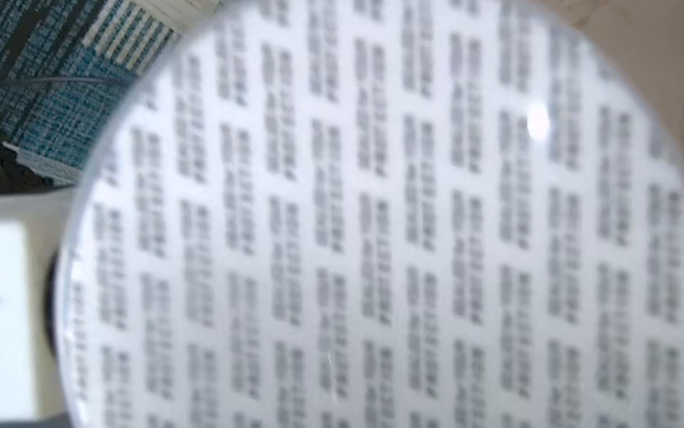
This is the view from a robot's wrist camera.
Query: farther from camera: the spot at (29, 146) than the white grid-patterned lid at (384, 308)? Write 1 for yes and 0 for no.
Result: 1
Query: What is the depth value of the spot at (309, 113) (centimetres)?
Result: Estimated at 6.7 centimetres.
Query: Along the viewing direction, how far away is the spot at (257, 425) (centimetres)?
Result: The camera is 6.8 centimetres from the spot at (257, 425).
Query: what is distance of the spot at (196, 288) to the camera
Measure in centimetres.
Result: It's about 6.9 centimetres away.
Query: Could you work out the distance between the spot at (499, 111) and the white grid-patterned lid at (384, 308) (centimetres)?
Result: Just about 2.6 centimetres.
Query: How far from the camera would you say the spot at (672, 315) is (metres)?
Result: Close to 0.061 metres.
